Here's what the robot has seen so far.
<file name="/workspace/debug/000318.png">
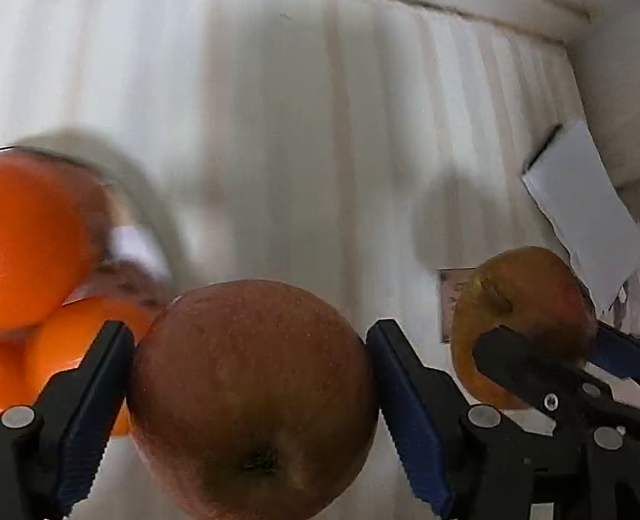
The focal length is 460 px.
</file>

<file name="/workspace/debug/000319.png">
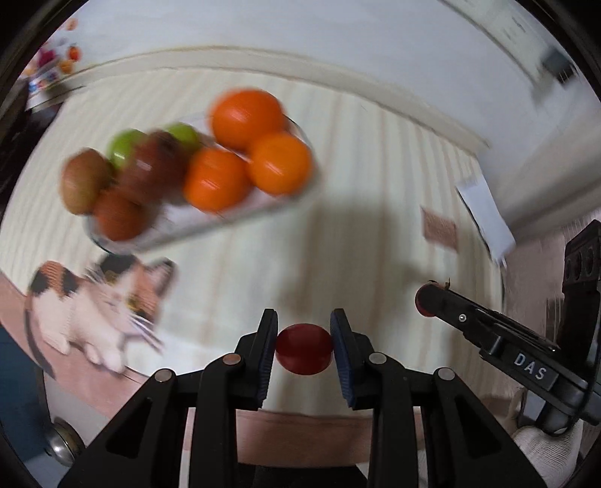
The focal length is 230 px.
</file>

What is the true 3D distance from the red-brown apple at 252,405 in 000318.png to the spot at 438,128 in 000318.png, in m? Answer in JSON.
{"result_m": 0.291}
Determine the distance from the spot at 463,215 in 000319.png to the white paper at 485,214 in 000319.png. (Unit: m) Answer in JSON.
{"result_m": 0.057}
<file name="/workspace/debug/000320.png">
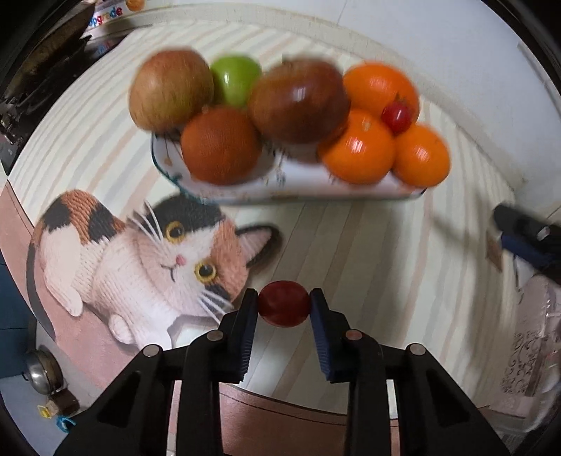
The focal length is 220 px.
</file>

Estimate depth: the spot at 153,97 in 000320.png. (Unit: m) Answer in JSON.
{"result_m": 0.095}
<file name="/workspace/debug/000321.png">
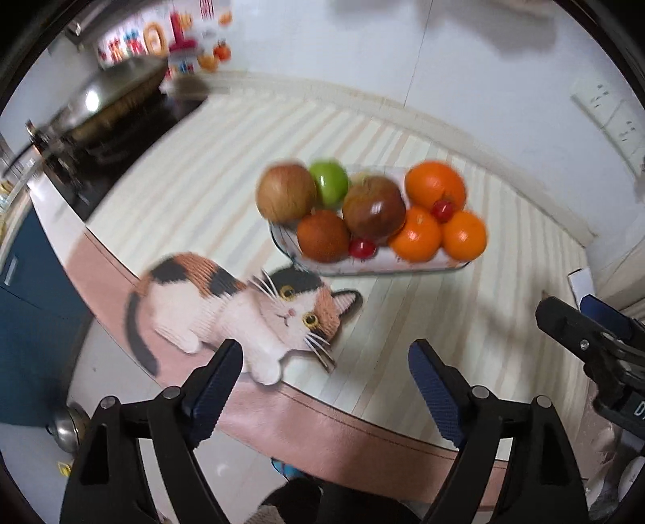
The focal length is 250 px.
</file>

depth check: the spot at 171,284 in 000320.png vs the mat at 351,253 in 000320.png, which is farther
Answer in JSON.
{"result": "mat at 351,253 in 000320.png"}
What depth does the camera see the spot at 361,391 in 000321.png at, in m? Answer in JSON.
{"result_m": 0.237}
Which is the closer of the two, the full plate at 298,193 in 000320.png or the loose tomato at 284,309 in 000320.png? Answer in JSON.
{"result": "loose tomato"}
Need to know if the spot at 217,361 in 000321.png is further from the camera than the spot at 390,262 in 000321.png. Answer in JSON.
{"result": false}
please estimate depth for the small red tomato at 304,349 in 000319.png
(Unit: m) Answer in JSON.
{"result_m": 0.105}
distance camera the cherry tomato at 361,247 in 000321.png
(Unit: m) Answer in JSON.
{"result_m": 0.267}
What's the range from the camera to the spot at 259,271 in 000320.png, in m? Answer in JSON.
{"result_m": 0.157}
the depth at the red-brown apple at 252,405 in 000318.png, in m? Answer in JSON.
{"result_m": 0.089}
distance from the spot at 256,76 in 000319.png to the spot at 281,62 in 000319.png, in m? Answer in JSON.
{"result_m": 0.053}
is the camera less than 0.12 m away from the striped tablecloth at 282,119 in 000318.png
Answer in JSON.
{"result": false}
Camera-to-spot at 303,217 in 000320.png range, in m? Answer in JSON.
{"result_m": 0.173}
